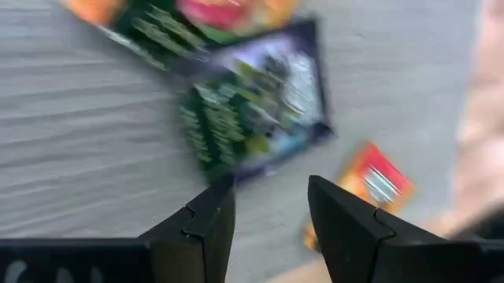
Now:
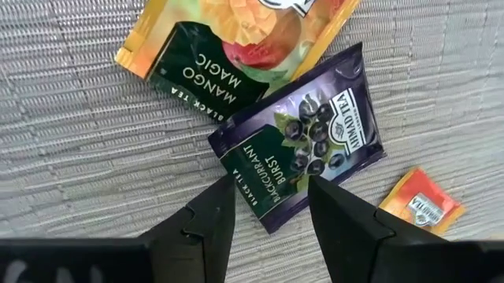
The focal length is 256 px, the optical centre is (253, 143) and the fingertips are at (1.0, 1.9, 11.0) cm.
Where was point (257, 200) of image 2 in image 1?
[213, 157]
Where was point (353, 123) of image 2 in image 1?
[310, 91]
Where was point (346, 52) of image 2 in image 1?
[302, 25]
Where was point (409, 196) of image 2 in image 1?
[364, 172]
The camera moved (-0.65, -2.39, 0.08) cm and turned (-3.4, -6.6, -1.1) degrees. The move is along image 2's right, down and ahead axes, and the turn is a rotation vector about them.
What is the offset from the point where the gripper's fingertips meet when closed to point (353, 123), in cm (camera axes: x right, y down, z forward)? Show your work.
Same point in image 1: (310, 91)
Lens distortion: small
Corrected for the turn = (310, 91) rotated by (3.4, 6.6, 1.1) degrees = (344, 74)
Disparity in y = 74 - 123 = -49 px
Pixels from centre = 74 - 143 = -69 px
Depth = (focal length · move down - pixels from centre · move ahead) / disparity = (256 · (-2.39) - (-69) · 0.08) / (-49) = (-611.84 - (-5.52)) / (-49) = -606.32 / (-49) = 12.4 cm
Right of the camera = (x - centre x) · depth / focal length = (353 - 253) · 12.4 / 256 = 4.8 cm
Down from the camera = (y - centre y) · depth / focal length = (123 - 143) · 12.4 / 256 = -1.0 cm
From the fingertips = (right, down, depth) - fingertips = (4.8, -1.0, 12.4) - (1.0, 1.9, 11.0) = (3.8, -2.9, 1.4) cm
Between the fingers? no
